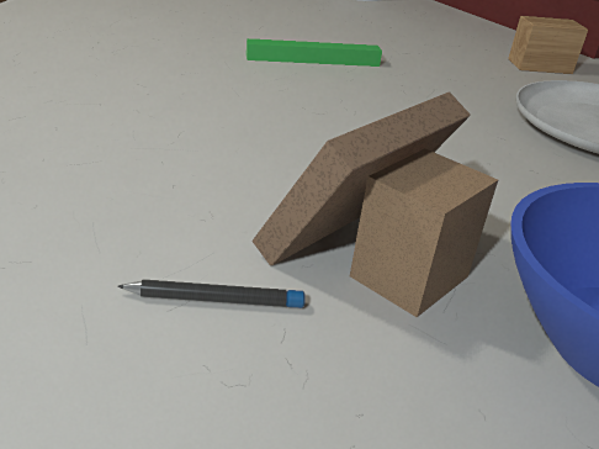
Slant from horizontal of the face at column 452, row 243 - 90°
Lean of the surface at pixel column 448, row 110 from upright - 62°
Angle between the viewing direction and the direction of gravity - 57°
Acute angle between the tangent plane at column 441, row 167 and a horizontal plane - 0°
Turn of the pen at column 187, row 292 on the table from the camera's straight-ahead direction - 84°
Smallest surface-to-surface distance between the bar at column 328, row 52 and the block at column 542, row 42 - 148mm
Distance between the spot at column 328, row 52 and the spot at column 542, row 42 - 216mm
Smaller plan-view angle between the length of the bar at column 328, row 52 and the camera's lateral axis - 7°
